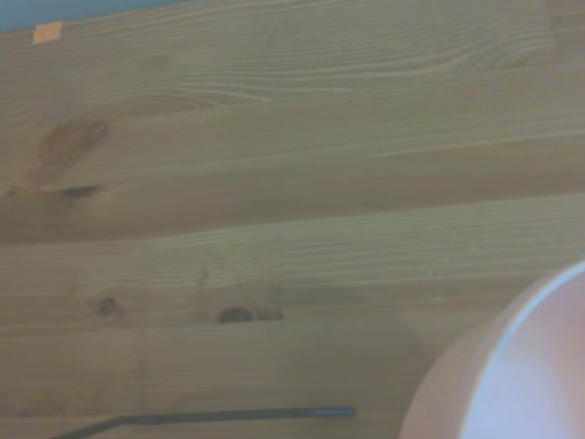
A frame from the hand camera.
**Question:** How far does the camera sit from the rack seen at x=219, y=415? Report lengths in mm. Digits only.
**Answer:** 319

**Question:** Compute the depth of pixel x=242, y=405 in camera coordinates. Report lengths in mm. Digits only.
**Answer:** 319

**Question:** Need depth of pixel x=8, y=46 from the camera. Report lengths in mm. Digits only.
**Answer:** 428

